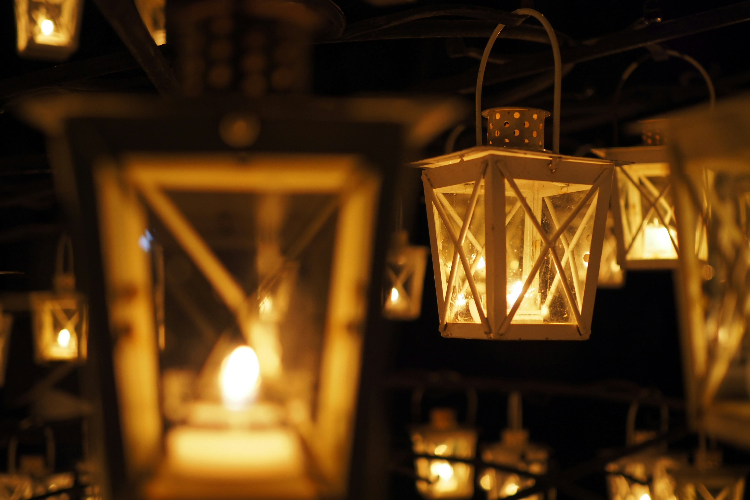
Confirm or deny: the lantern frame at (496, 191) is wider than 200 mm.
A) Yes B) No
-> B
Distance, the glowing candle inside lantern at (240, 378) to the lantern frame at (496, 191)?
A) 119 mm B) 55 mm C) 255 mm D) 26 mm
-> C
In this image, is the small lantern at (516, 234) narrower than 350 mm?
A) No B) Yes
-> B
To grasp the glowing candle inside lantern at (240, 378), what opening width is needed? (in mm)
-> 18 mm
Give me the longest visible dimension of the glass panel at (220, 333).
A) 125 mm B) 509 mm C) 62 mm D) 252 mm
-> A
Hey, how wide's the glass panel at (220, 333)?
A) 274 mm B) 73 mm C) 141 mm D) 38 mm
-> B
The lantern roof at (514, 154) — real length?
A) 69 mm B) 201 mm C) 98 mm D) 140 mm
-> D
